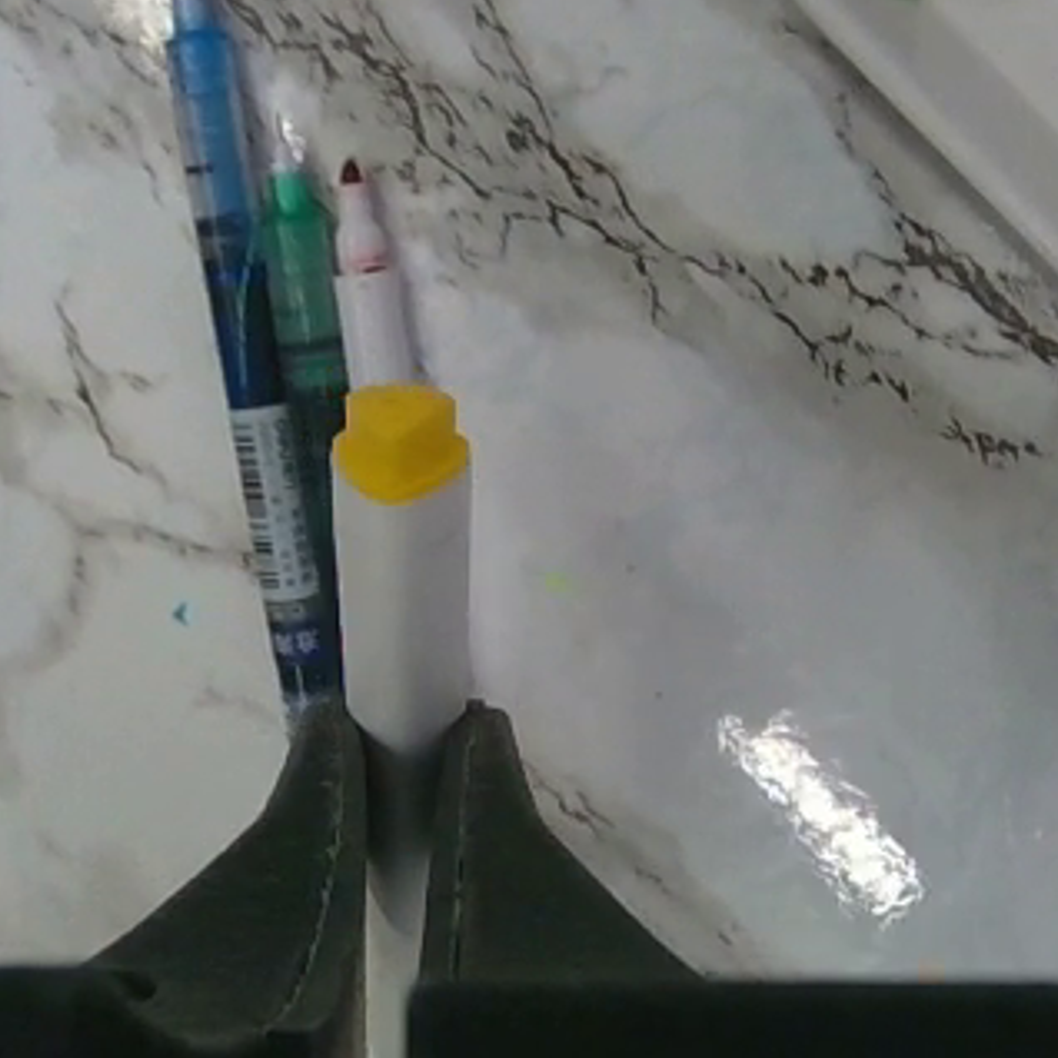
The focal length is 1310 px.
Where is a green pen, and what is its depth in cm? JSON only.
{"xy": [301, 234], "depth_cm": 18.5}
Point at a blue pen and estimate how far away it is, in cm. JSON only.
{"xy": [204, 58], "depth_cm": 18.2}
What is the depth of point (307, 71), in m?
0.185
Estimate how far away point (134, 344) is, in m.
0.204
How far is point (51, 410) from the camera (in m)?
0.212
